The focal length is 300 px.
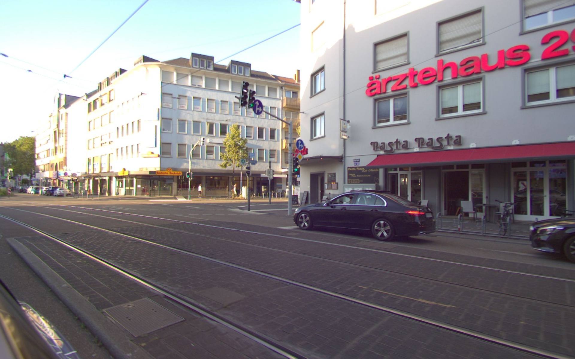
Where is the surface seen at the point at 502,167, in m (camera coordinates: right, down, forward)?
(9.43, -0.47, 12.82)

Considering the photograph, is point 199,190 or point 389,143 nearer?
point 389,143

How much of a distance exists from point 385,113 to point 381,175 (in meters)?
3.38

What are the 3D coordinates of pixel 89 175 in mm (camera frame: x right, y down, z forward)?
(-31512, -470, 48780)

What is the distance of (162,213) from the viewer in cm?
1640

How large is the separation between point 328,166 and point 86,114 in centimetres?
5282

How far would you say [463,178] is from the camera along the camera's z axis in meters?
18.0

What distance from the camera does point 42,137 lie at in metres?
77.2

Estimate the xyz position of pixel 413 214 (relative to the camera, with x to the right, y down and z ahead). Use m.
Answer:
(3.54, 0.96, 8.12)

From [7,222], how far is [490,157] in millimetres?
19311

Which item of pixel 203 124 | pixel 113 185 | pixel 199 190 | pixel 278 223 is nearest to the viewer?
pixel 278 223

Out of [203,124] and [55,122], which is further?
[55,122]

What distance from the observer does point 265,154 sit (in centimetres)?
4306

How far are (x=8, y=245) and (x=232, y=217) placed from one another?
8.82m

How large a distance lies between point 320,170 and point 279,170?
23916 mm

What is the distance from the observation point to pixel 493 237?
31.7 ft

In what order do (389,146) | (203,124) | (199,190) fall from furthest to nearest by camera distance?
(203,124) > (199,190) > (389,146)

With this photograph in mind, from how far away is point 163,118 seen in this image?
123 feet

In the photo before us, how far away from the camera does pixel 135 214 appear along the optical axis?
1557 cm

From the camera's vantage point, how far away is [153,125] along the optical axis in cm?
3732

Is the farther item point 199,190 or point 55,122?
point 55,122

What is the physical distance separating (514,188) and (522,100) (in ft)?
11.8

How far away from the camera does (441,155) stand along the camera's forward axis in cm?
1368
